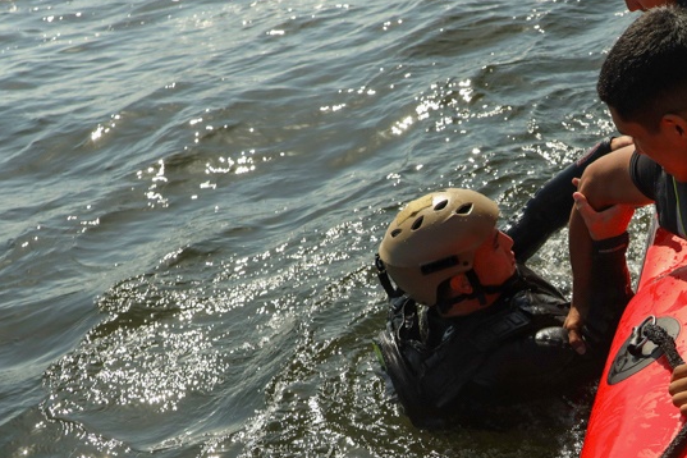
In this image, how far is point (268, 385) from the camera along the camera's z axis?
16.1 ft

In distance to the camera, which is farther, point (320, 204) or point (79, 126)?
point (79, 126)

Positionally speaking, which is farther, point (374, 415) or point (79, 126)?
point (79, 126)

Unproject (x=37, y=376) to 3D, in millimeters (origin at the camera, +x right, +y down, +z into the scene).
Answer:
(-1395, 674, 5496)

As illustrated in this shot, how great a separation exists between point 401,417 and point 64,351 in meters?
2.02

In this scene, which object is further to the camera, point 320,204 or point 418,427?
point 320,204

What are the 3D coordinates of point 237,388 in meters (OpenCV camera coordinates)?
(-0.45, 0.67, 5.00)

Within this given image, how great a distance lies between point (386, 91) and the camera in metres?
8.27

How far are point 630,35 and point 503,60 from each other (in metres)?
5.47

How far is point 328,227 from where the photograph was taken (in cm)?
630

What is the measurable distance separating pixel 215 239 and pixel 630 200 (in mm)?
3327

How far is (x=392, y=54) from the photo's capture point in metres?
9.04

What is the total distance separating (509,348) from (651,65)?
4.30 ft

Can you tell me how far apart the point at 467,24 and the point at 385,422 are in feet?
17.9

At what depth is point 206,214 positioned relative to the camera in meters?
6.94

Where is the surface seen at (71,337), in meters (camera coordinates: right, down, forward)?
(-1.32, 0.52, 5.80)

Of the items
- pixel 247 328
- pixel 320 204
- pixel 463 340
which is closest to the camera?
pixel 463 340

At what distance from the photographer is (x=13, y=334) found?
604cm

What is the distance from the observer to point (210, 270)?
6.13m

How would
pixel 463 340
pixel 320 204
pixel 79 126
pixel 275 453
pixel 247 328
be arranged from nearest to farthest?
pixel 463 340 → pixel 275 453 → pixel 247 328 → pixel 320 204 → pixel 79 126

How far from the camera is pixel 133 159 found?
26.5 ft

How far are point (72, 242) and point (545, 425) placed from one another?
150 inches

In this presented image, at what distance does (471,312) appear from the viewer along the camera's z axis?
377 centimetres
